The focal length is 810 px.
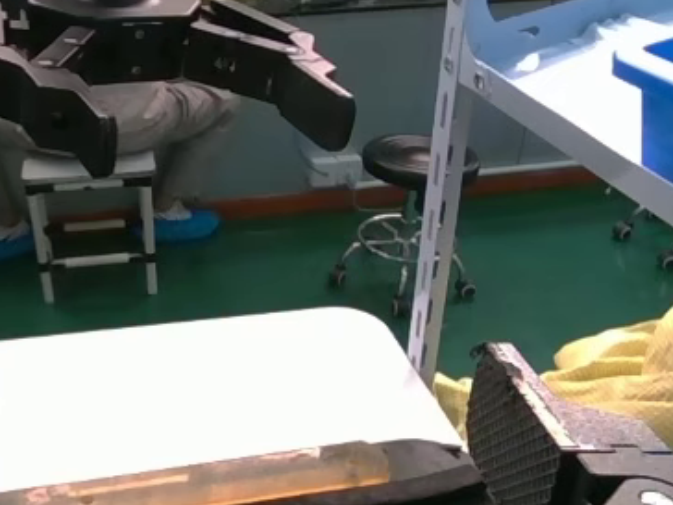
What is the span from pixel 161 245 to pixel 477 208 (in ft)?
3.639

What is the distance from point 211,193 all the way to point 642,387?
2.152 metres

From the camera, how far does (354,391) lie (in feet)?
2.410

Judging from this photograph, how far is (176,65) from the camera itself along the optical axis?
0.355 metres

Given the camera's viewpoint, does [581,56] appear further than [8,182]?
No

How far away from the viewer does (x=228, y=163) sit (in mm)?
2703

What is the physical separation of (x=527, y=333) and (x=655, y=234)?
0.837 m

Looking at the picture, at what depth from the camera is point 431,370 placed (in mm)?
791

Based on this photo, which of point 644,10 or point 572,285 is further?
point 572,285

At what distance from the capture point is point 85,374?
0.716m

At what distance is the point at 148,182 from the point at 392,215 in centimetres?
82.2

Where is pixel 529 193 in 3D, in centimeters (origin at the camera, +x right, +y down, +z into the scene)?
(67.0, -20.5, 312.5)

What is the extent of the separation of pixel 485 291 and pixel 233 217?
0.878 meters

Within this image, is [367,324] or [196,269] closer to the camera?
[367,324]

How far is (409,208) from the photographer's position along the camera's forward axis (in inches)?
107.82

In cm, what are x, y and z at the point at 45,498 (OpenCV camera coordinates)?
(-20.7, 17.6, 54.1)

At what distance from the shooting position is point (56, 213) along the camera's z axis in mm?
2338

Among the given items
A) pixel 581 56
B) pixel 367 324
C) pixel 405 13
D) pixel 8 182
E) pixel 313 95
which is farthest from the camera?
pixel 405 13

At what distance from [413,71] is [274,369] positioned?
2187 millimetres

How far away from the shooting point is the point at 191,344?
30.51 inches

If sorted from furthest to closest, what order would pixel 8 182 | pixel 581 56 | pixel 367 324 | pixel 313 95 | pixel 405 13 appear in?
pixel 405 13, pixel 8 182, pixel 367 324, pixel 581 56, pixel 313 95

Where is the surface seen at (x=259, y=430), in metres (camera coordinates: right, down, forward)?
(-0.065, 0.149, 0.669)

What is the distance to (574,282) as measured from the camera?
8.407ft
